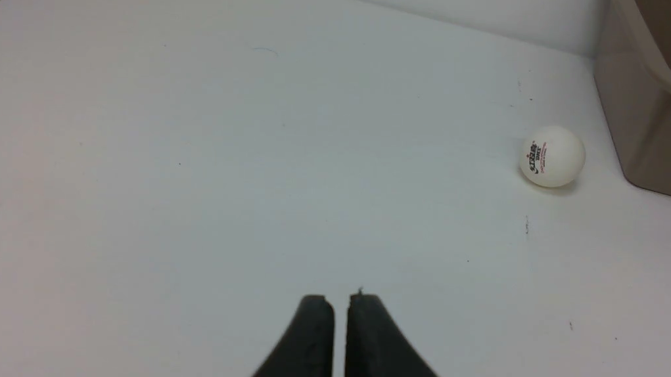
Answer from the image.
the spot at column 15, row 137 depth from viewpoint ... 33.2 centimetres
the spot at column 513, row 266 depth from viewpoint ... 33.1 centimetres
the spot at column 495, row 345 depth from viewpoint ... 28.9 centimetres
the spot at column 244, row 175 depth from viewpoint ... 34.5 centimetres
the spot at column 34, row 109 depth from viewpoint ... 35.2 centimetres
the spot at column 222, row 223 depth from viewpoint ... 31.4 centimetres
